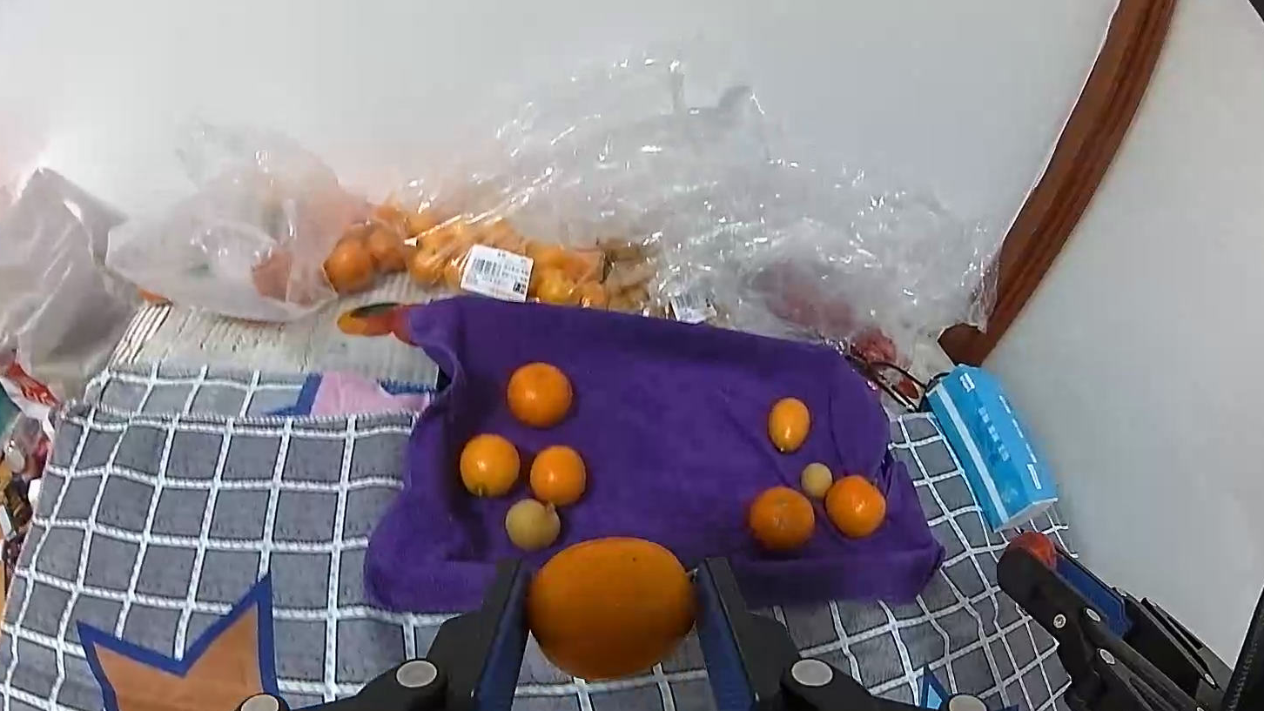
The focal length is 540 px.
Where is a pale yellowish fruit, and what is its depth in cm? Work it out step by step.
Position in the image: (531, 525)
Edges: (505, 525), (561, 525)
Size in the image = 561 - 505 = 56 px
Actual size ≈ 2.9 cm
Distance from the camera = focal length * actual size / size in the image = 540 * 2.9 / 56 = 28.0 cm
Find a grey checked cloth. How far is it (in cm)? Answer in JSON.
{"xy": [228, 459], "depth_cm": 26.3}
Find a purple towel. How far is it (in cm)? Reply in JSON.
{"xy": [664, 390], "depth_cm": 39.6}
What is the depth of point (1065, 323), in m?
0.505
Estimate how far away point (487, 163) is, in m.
0.359
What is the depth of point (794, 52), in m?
0.372
